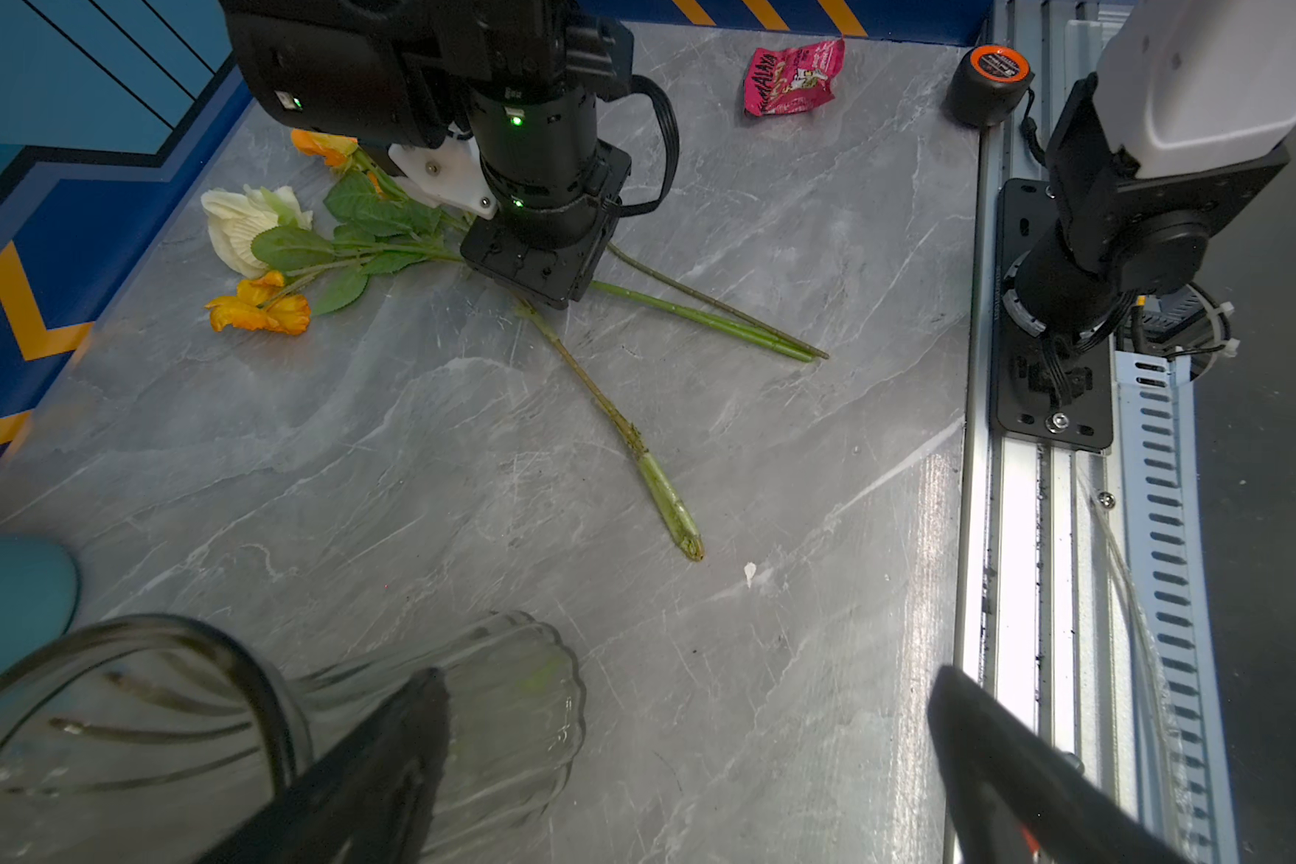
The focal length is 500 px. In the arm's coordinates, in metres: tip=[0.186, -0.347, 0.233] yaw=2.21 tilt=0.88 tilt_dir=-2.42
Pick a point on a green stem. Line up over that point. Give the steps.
Green stem: pixel (749, 334)
Where the gripper would land: (722, 659)
Offset right in the picture ≈ 0.027 m
Offset up in the picture ≈ 0.202 m
Picture right, in the arm's axes = (cos(yaw), sin(yaw)) = (cos(2.21), sin(2.21)) = (-0.597, 0.803)
Picture up, in the arm's axes = (-sin(yaw), cos(yaw)) = (-0.803, -0.597)
Move = offset right · picture right + offset up · picture up = 0.027 · (-0.597, 0.803) + 0.202 · (-0.803, -0.597) = (-0.178, -0.099) m
Target = tip + move = (0.186, -0.347) + (-0.178, -0.099) = (0.008, -0.446) m
Length of the move = √((-0.178)² + (-0.099)²) = 0.204 m
Lined up before the move (within 0.02 m)? 0.204 ≥ 0.02, so no
